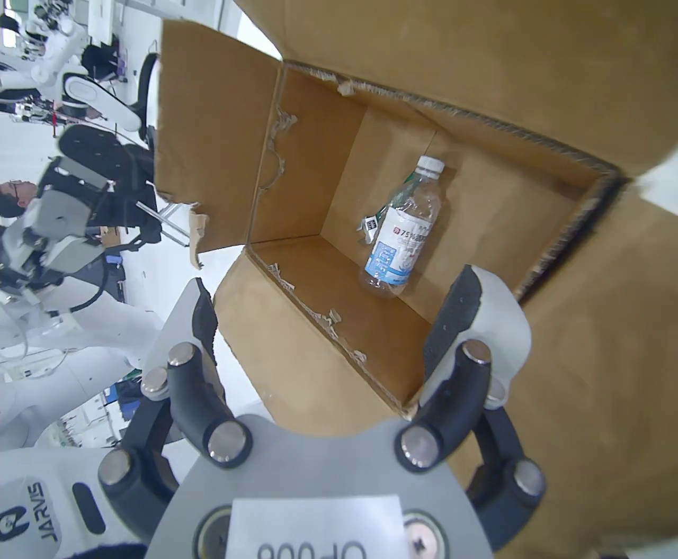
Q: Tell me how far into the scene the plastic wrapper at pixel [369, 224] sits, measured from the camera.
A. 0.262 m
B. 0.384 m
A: B
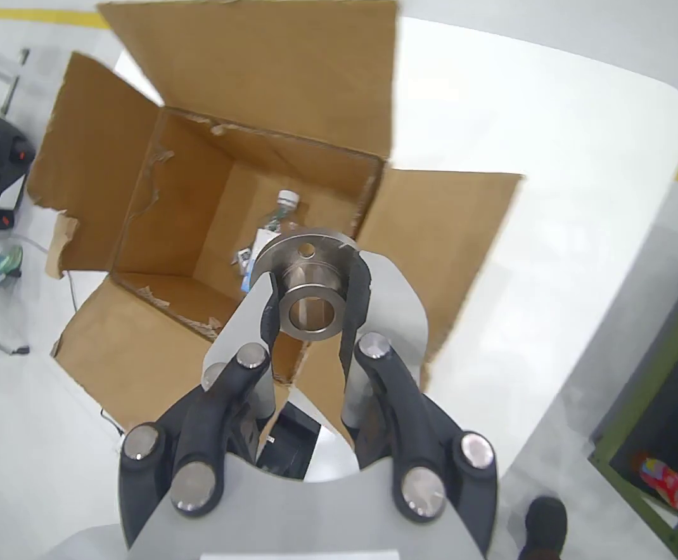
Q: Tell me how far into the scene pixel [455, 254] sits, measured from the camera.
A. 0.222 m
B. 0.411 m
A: A
